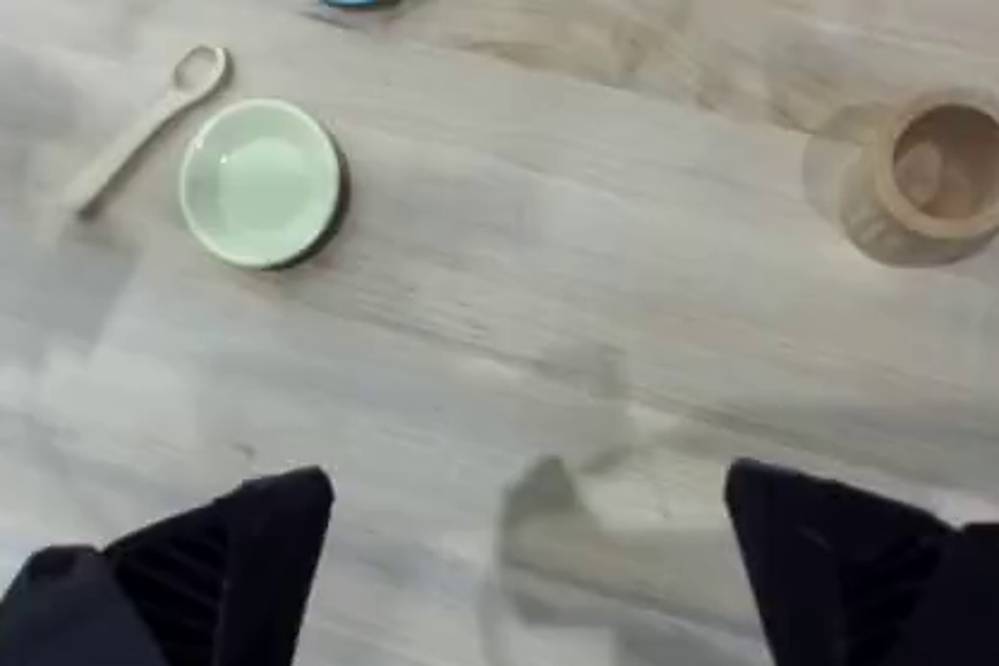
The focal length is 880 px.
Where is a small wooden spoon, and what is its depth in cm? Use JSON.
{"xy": [188, 92], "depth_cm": 43.0}
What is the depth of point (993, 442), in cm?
38.1
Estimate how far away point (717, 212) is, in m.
0.398
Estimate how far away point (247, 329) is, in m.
0.427
